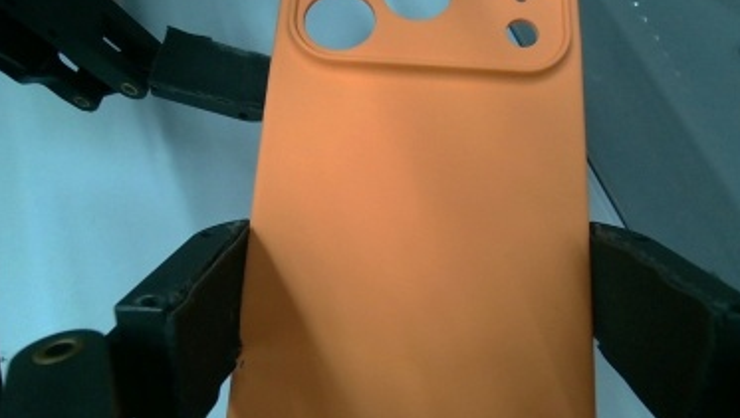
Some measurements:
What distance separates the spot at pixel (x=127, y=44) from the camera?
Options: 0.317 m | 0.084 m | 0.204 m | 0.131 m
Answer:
0.131 m
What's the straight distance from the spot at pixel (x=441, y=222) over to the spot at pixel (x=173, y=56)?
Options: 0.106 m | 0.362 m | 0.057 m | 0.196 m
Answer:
0.106 m
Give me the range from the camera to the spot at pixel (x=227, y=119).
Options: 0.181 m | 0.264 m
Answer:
0.181 m
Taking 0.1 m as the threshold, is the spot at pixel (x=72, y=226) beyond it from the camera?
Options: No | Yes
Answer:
Yes
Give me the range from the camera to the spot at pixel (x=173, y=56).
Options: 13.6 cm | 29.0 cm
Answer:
13.6 cm
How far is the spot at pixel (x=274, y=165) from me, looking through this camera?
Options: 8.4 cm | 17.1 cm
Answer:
8.4 cm
